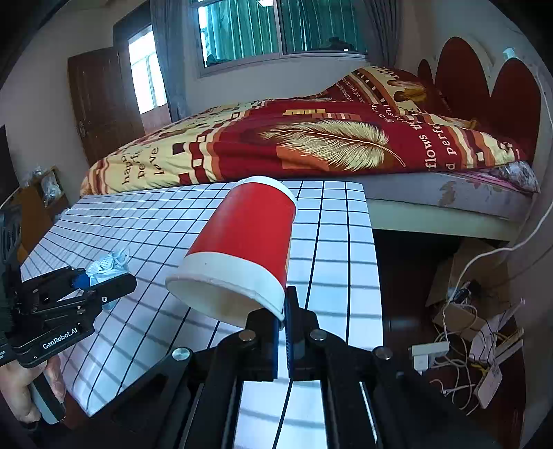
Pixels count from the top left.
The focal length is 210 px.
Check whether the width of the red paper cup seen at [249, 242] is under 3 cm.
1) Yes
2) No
2) No
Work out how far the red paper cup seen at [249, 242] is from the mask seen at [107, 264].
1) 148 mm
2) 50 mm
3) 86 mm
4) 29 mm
1) 148 mm
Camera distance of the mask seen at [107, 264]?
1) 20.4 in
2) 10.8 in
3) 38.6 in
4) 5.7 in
4) 5.7 in
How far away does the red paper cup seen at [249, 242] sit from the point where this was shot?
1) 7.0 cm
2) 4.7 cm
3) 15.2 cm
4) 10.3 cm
4) 10.3 cm
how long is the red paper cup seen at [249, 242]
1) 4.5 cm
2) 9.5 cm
2) 9.5 cm
